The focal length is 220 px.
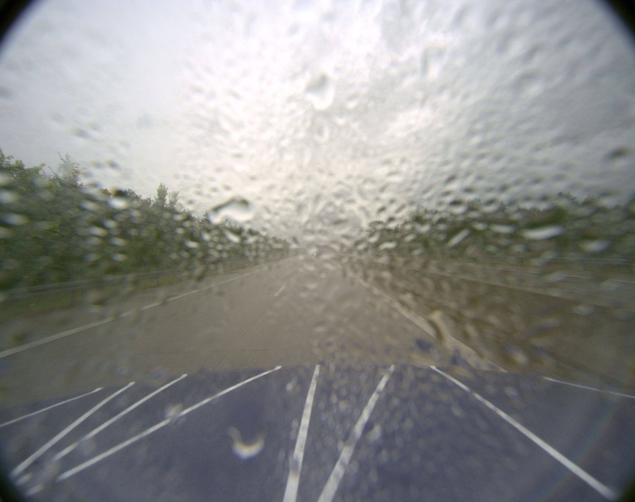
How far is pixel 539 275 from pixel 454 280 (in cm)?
543

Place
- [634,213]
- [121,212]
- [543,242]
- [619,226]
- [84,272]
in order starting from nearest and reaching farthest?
[84,272] → [634,213] → [619,226] → [543,242] → [121,212]

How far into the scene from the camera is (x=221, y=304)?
7.37 meters

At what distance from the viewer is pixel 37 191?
28.4ft

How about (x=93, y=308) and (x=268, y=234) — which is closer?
(x=93, y=308)

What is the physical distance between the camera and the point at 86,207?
10860mm

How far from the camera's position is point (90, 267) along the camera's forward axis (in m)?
11.9

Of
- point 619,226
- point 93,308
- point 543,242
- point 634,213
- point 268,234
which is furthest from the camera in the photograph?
point 268,234

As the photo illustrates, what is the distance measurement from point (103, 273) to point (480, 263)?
46.0 meters

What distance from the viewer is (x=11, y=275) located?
808 cm

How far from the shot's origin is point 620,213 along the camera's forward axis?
46.6ft

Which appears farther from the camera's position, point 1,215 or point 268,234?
point 268,234

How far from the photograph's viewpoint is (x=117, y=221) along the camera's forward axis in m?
70.0

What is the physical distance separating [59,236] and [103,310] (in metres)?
5.44

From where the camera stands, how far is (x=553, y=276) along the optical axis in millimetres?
12127

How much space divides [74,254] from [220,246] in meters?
16.8

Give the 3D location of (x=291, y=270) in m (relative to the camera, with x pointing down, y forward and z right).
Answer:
(1.48, 19.57, -2.43)

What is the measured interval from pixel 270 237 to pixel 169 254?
29.9m

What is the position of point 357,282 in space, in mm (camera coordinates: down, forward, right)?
(1462, 11043, 1900)

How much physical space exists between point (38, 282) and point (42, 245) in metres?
1.65

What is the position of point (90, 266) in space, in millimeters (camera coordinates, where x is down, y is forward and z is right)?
(689, 11836, -12136)

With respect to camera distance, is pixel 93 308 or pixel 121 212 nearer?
pixel 93 308

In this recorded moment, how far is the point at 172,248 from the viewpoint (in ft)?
58.4
